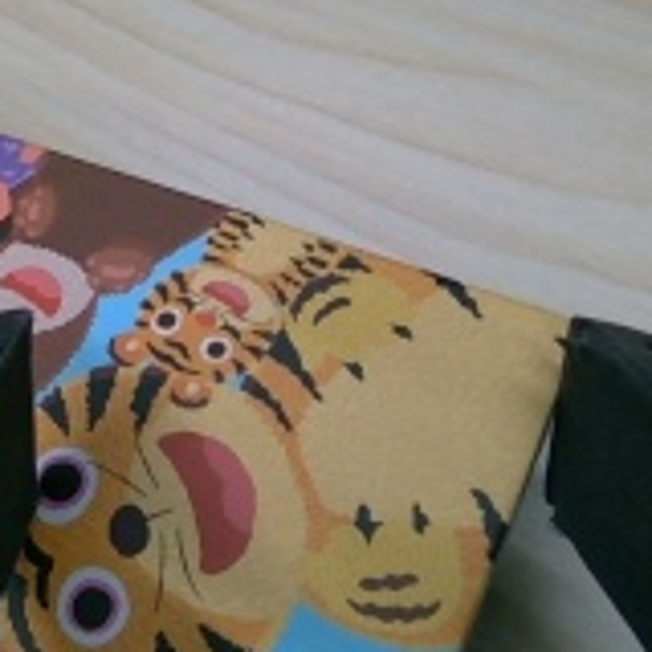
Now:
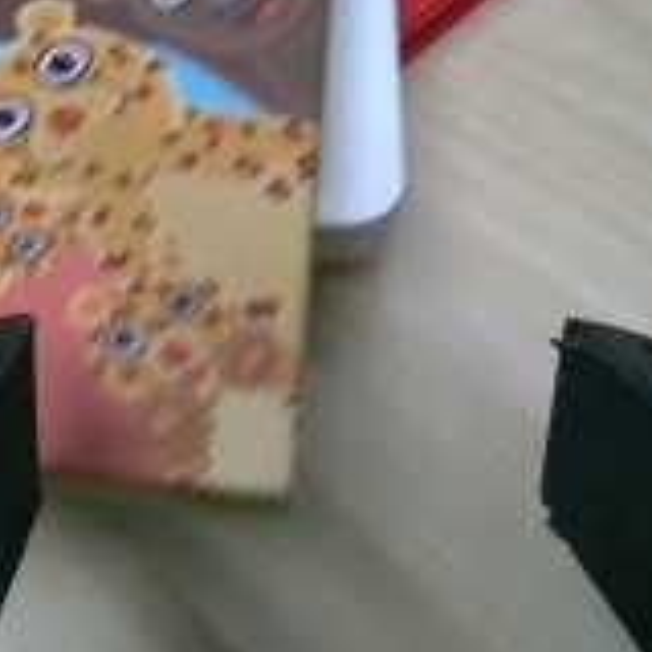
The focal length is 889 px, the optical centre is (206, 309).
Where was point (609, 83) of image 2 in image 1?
out of view
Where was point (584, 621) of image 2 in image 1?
out of view
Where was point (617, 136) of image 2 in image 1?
out of view
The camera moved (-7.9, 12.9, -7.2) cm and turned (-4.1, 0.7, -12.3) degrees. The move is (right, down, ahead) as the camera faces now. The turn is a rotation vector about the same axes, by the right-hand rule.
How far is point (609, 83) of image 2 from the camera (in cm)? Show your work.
Match in image 1: out of view, so can't triangulate
Depth ≈ 17.1 cm
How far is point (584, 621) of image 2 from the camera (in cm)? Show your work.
Match in image 1: out of view, so can't triangulate
Depth ≈ 12.5 cm
